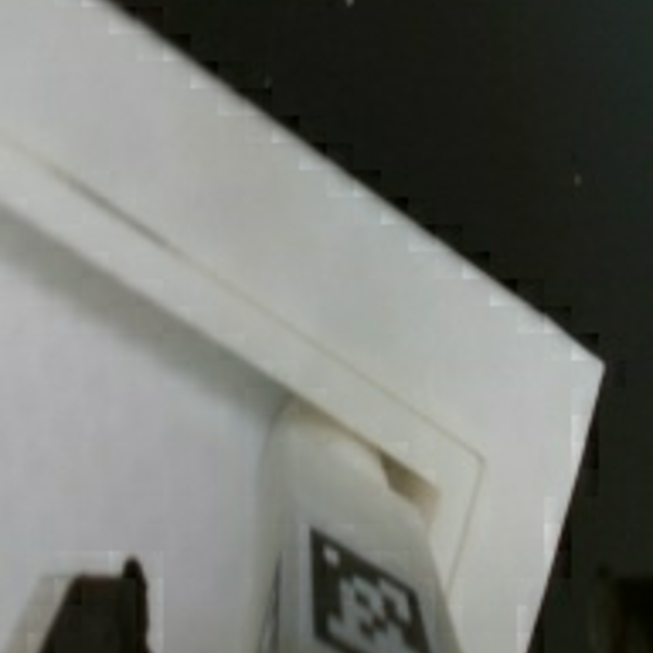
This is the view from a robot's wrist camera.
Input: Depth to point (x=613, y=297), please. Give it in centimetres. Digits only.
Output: 14.1
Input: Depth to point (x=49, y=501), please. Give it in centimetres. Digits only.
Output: 13.6
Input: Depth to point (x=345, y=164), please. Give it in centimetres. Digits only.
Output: 13.3
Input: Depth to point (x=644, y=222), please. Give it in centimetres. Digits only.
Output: 13.9
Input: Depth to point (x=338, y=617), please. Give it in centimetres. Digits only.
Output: 8.0
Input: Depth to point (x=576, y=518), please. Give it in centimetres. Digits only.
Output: 14.9
